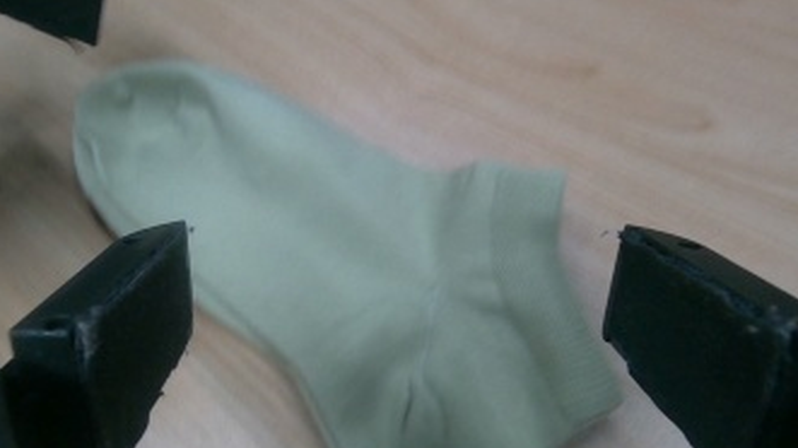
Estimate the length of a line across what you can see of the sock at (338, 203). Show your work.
Physical size ~ 16.7 cm
Endpoints: (209, 67), (562, 440)
Apparent size = sqrt((562 - 209)**2 + (440 - 67)**2) = 514 px
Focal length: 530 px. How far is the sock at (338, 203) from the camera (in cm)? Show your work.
Distance from the camera = focal length * physical size / apparent size = 530 * 16.7 / 514 = 17.2 cm
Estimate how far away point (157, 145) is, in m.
0.201
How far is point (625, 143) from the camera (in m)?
0.178
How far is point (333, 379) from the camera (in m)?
0.152
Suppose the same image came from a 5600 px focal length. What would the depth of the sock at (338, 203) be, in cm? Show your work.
Distance from the camera = focal length * physical size / apparent size = 5600 * 16.7 / 514 = 181.9 cm
